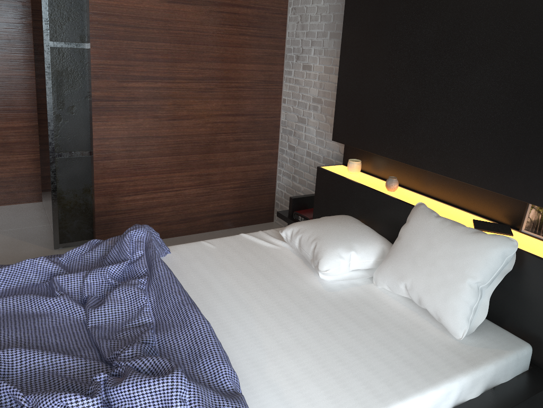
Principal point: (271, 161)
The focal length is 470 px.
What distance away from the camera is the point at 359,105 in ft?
9.32

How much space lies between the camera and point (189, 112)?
11.6 feet

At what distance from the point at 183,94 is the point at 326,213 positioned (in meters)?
1.39

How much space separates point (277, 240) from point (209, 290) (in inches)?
25.8

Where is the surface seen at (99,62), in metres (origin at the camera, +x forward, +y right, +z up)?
(3.13, -1.15, 0.66)

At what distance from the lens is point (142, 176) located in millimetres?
3466

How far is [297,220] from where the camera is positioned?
132 inches

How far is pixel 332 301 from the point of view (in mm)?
2070

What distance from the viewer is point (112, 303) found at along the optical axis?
1715 millimetres

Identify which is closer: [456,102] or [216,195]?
[456,102]

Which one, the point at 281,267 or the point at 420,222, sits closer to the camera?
the point at 420,222

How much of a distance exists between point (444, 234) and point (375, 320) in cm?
47

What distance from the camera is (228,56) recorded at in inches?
141

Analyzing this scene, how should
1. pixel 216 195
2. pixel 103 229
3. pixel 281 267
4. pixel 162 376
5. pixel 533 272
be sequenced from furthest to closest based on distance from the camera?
1. pixel 216 195
2. pixel 103 229
3. pixel 281 267
4. pixel 533 272
5. pixel 162 376

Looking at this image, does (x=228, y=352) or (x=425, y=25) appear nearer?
(x=228, y=352)

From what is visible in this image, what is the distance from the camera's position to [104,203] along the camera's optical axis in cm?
337

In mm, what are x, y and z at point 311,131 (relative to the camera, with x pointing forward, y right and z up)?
(3598, 308, 235)

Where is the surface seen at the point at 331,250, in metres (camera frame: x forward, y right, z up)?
(2.24, 0.28, -0.42)

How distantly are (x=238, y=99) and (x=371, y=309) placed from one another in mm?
2160

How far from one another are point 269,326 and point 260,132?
223cm

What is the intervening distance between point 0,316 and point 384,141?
202 cm

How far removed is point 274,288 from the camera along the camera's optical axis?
215 cm

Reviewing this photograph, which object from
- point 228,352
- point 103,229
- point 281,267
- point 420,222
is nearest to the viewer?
point 228,352
